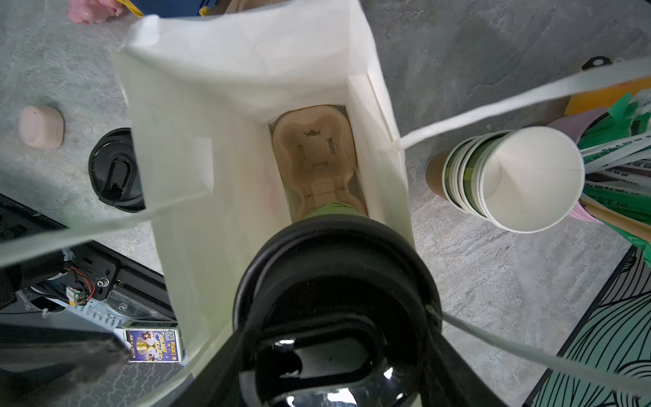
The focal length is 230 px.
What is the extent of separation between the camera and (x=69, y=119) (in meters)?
0.354

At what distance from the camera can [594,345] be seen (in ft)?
1.389

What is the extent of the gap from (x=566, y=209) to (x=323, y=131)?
0.268 metres

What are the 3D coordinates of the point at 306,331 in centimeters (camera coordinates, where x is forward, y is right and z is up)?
(7.5, -0.9, -4.1)

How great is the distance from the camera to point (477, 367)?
1.355ft

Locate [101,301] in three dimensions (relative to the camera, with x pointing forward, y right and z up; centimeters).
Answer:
(38.9, -39.7, -16.2)

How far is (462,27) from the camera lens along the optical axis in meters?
0.340

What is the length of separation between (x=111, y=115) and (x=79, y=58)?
0.085m

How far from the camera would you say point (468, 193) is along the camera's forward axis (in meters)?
0.225

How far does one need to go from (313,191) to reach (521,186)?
0.800ft

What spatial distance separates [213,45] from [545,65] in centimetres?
46.1

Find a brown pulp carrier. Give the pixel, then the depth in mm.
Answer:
[313,154], 335 mm

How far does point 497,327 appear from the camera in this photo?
40.3 centimetres

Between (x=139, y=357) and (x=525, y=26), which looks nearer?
(x=525, y=26)

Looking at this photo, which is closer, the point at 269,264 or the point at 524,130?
the point at 269,264

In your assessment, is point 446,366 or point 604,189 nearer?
point 446,366

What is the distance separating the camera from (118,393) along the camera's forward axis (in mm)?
412

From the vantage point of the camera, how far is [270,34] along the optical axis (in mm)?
113
